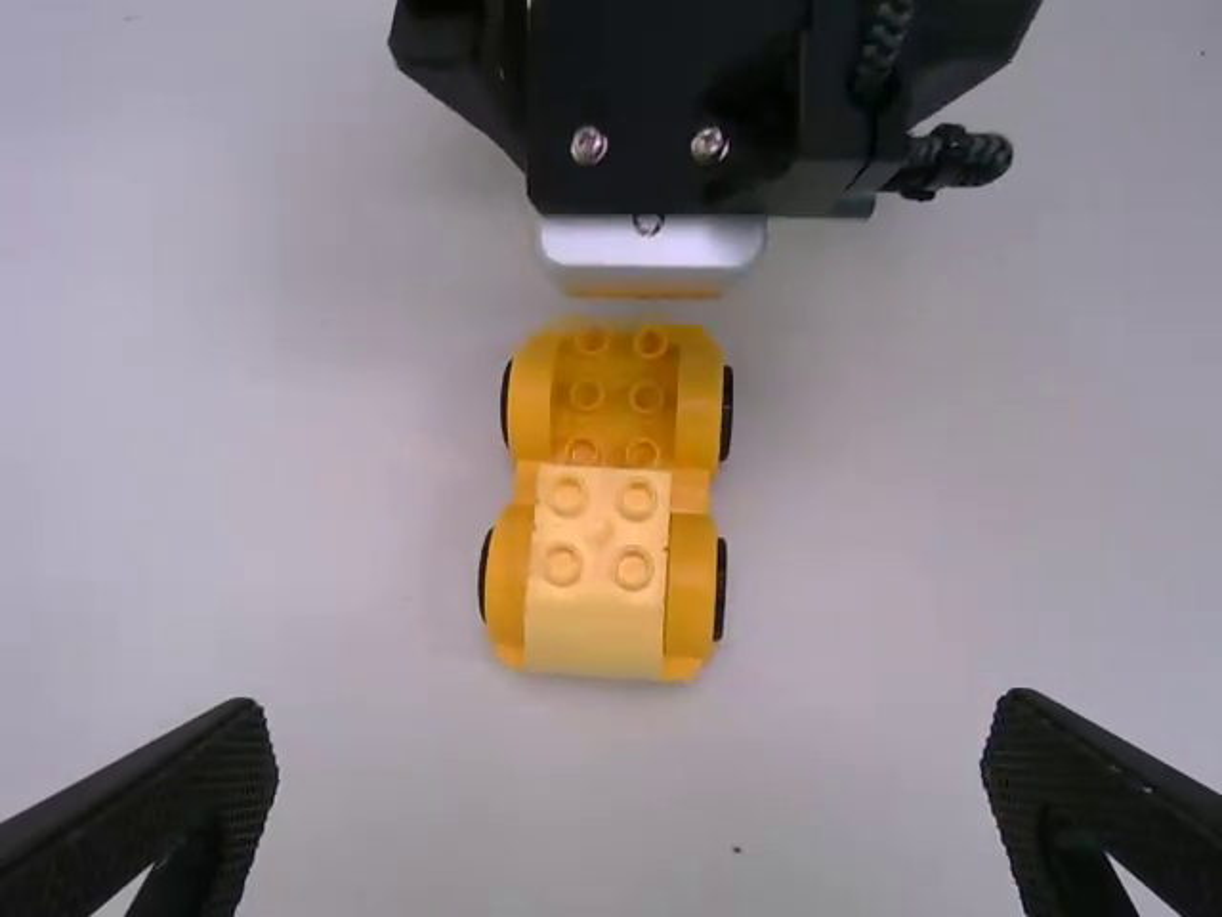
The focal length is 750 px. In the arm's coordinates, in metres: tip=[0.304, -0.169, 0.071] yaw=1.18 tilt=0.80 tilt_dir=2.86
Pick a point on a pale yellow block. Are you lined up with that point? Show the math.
Pale yellow block: at (596, 574)
Going straight down, the gripper lands at: (679, 730)
Offset right in the image ≈ -0.015 m
Offset up in the image ≈ 0.034 m
Image right, in the arm's axes = (cos(yaw), sin(yaw)) = (cos(1.18), sin(1.18)) = (0.381, 0.925)
Image up, in the arm's axes = (-sin(yaw), cos(yaw)) = (-0.925, 0.381)
Move = offset right × image right + offset up × image up = -0.015 × (0.381, 0.925) + 0.034 × (-0.925, 0.381) = (-0.037, -0.001) m
Goal = tip + move = (0.304, -0.169) + (-0.037, -0.001) = (0.267, -0.170) m
Distance to move = √((-0.037)² + (-0.001)²) = 0.037 m
Lined up (within 0.02 m)? 0.037 ≥ 0.02, so no
